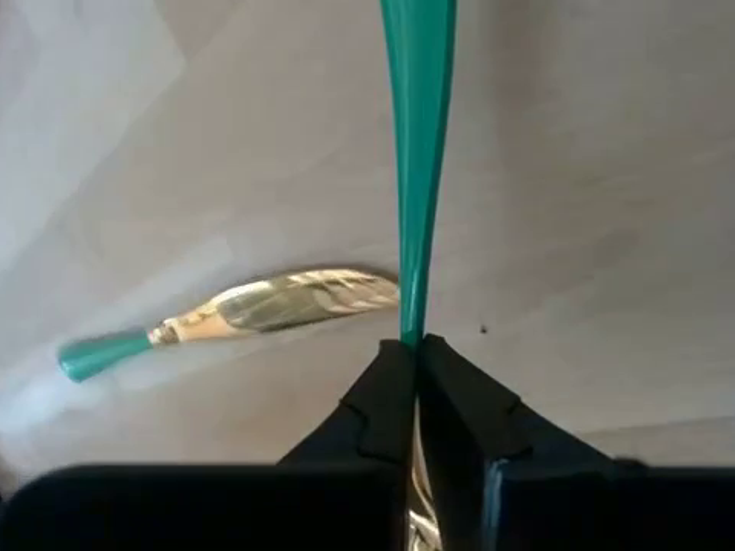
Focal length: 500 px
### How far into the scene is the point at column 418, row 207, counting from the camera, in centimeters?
Around 9.9 centimeters

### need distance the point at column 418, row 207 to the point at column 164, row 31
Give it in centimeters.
Around 11.2 centimeters

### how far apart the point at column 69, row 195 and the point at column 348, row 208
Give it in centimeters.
Around 15.0 centimeters

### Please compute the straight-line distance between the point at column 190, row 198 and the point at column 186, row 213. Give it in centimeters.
Around 0.7 centimeters

